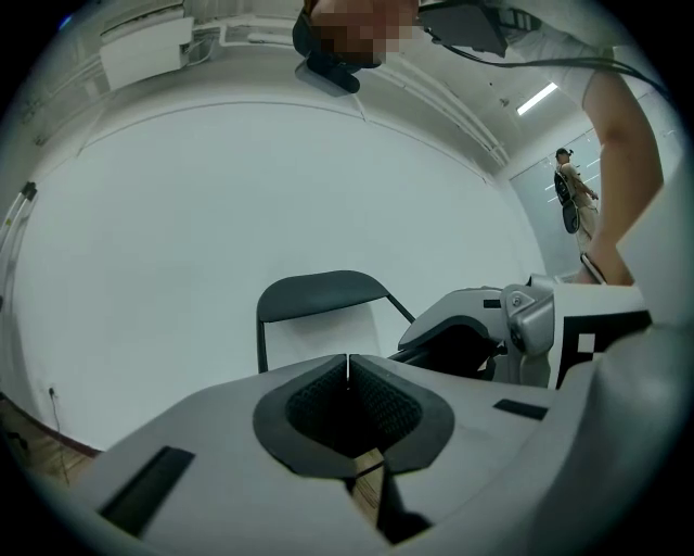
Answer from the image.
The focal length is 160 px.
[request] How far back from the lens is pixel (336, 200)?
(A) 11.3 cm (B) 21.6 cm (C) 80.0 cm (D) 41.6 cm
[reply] C
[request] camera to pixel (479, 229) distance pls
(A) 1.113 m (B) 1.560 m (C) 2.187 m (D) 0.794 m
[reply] B
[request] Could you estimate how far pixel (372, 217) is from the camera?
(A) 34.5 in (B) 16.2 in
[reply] A
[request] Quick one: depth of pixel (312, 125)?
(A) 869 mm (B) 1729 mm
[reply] A
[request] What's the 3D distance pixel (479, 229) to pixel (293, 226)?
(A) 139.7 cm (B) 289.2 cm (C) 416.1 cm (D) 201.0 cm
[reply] D
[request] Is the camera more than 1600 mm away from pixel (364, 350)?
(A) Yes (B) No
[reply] B
